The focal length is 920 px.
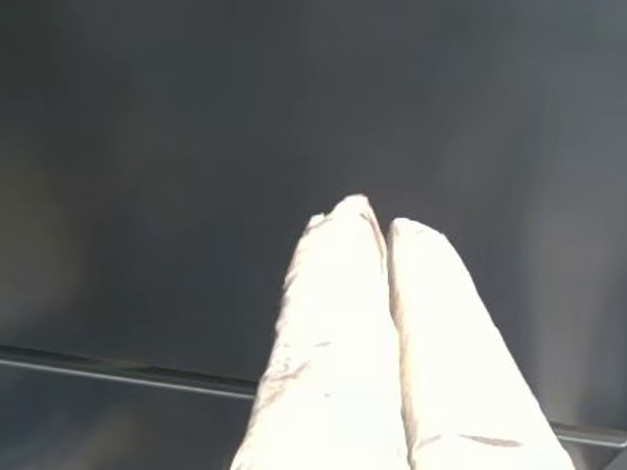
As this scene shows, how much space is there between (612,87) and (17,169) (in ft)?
0.492

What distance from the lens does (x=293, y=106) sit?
0.693ft

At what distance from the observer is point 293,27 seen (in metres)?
0.192

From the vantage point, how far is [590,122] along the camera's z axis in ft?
0.668

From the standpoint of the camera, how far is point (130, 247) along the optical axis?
0.270 meters

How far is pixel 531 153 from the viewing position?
21.4 centimetres

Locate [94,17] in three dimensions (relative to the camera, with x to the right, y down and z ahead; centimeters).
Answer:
(-4.7, -4.6, 19.7)

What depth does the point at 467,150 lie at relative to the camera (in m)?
0.216

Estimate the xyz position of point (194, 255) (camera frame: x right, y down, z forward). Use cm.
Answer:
(-3.5, 0.6, 27.1)

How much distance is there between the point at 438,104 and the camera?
20.5 centimetres

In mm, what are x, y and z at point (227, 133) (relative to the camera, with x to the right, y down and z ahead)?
(-21, -24, 222)

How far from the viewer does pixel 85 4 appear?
0.639ft

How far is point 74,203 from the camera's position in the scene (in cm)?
25.5
